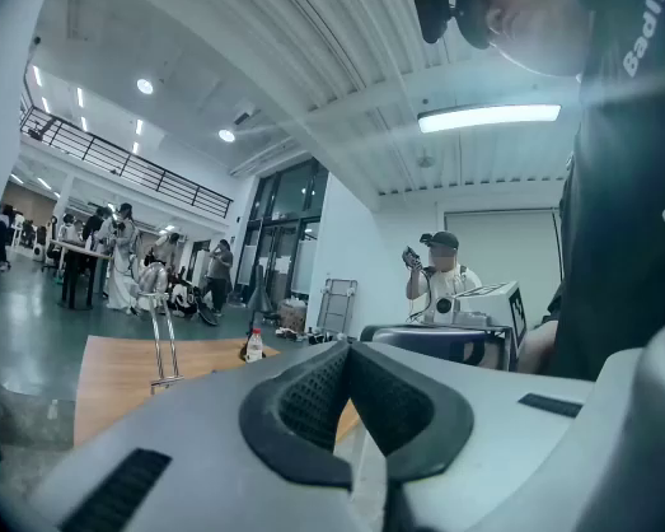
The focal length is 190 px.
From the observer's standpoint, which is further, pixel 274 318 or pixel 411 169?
pixel 274 318

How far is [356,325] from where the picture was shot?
9.889 ft

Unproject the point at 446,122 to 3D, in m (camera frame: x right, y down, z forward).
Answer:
(0.920, -1.157, 1.154)

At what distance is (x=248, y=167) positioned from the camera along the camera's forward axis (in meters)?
6.105

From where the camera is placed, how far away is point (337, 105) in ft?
4.763

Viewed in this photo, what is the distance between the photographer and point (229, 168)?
20.732 ft

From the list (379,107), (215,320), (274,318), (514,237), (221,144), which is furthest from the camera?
(221,144)

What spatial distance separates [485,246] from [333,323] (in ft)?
8.753

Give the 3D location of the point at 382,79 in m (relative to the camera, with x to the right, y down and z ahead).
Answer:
(0.392, -1.560, 1.154)

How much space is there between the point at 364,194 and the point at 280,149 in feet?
13.015

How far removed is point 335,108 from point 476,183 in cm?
229.2

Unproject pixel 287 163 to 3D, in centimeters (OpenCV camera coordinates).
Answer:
(-144.3, -319.9, 549.8)

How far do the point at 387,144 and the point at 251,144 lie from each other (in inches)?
205.71

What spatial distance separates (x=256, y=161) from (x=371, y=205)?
4913 mm

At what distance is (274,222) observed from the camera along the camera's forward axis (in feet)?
17.573

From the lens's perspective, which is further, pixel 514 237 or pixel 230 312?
pixel 230 312

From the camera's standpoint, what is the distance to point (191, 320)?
290.7 cm

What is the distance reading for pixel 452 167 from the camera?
2070 millimetres

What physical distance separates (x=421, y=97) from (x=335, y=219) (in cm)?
267.3

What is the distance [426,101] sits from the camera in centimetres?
124.9

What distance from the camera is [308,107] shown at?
1.560 meters

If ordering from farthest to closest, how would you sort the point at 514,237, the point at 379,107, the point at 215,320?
the point at 215,320, the point at 514,237, the point at 379,107

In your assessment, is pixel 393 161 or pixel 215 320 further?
pixel 215 320
